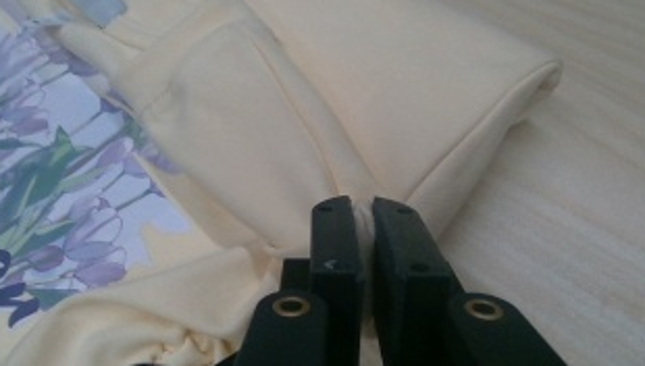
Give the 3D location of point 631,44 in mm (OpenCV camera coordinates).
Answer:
(107, -48, 159)

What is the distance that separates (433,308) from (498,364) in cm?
1.7

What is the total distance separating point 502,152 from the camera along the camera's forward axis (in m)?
0.136

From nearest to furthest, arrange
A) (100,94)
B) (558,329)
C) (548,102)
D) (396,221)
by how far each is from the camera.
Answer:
1. (396,221)
2. (558,329)
3. (548,102)
4. (100,94)

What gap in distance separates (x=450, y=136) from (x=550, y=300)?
0.169ft

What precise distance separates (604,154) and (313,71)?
0.102 meters

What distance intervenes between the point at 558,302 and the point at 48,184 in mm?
170

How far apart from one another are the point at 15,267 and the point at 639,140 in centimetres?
20.3

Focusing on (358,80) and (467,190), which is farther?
(358,80)

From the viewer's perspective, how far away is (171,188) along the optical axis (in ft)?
0.506

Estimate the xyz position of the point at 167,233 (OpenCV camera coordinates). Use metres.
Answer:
(-0.048, 0.016, 0.138)

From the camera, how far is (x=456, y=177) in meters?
0.122

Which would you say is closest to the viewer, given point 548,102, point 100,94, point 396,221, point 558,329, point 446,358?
point 446,358

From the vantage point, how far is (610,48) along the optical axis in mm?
159

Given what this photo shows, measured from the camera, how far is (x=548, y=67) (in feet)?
0.422

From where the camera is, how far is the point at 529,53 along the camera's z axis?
0.135 metres

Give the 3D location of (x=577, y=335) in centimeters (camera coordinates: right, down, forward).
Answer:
(6.5, 3.9, 11.5)

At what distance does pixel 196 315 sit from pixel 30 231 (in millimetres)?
87

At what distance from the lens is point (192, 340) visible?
0.104 metres

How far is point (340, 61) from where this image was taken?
173mm

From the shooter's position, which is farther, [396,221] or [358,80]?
[358,80]

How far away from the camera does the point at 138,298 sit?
10.7 cm

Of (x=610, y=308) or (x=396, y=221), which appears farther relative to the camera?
(x=610, y=308)
